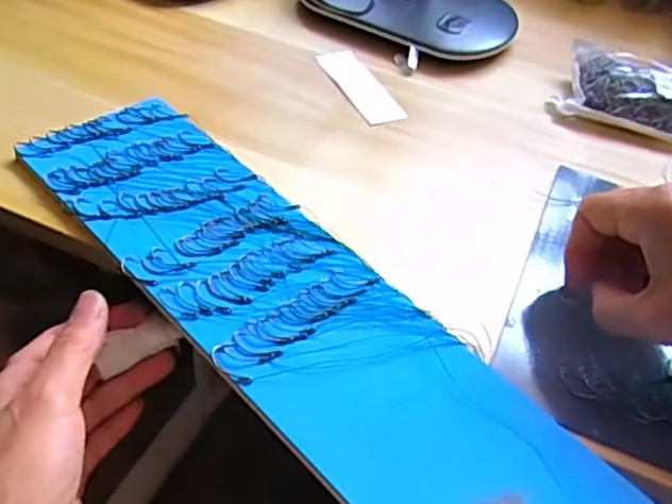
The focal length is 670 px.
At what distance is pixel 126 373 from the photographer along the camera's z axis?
14.37 inches

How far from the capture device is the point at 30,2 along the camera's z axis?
0.533 meters

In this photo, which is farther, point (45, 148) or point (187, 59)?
point (187, 59)

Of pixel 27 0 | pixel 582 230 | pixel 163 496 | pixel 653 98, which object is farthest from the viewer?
pixel 163 496

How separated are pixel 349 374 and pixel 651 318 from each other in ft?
0.459

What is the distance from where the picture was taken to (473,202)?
42.7cm

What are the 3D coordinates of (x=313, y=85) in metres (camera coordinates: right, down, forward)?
(-0.017, -0.122, 0.488)

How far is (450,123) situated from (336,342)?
224mm

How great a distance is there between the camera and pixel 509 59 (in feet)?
1.795

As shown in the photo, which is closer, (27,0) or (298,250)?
(298,250)

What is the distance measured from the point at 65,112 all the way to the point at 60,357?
0.208 meters

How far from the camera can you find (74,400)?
0.291m

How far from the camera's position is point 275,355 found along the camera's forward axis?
1.020ft

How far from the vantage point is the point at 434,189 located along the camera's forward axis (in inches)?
17.19

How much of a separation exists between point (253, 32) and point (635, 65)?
29.7 centimetres

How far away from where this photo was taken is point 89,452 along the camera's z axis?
35.5 centimetres

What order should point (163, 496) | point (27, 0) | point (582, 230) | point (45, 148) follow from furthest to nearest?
point (163, 496), point (27, 0), point (45, 148), point (582, 230)

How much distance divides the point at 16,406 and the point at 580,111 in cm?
41.4

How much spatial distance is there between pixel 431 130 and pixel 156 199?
0.664 ft

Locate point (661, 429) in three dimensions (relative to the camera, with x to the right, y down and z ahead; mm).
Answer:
(153, 83, 315)

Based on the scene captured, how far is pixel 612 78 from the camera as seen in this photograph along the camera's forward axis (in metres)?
0.504

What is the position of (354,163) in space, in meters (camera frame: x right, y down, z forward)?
(0.012, -0.060, 0.446)

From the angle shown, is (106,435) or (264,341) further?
(106,435)
